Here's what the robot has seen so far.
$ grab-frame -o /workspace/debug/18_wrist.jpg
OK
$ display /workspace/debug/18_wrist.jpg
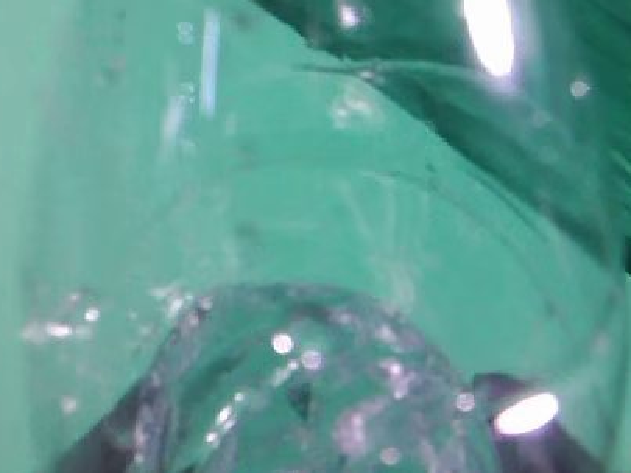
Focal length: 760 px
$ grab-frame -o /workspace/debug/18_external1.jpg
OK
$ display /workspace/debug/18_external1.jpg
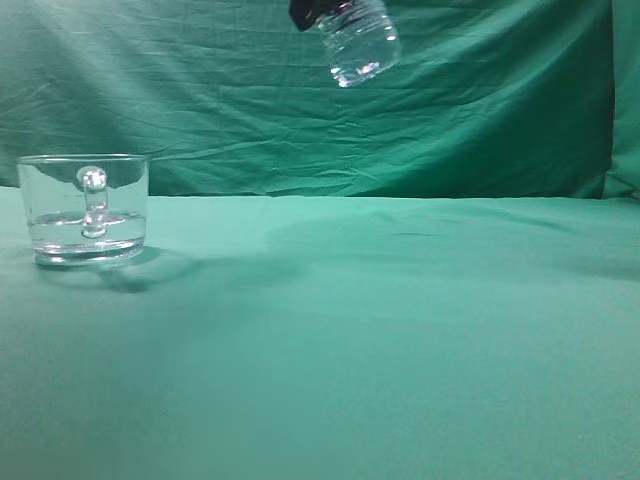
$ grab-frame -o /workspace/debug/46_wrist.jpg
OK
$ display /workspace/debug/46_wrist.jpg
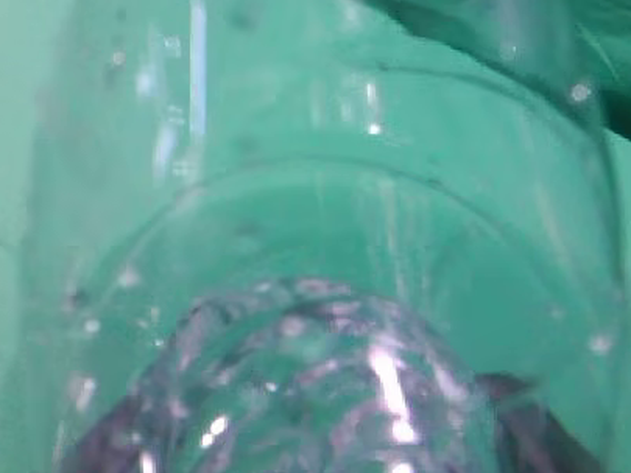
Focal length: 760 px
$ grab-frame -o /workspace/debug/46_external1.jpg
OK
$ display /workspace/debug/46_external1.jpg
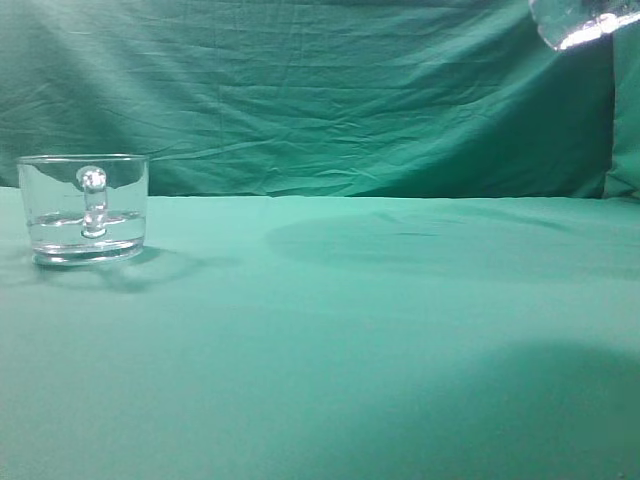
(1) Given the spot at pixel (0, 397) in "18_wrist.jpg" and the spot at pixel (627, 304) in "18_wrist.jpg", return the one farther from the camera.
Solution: The spot at pixel (627, 304) in "18_wrist.jpg".
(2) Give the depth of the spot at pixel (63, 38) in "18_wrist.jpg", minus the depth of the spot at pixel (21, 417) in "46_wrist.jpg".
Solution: 113 mm.
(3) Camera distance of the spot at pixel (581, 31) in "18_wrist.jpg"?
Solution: About 441 mm.
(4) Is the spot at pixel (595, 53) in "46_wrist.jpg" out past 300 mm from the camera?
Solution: Yes.
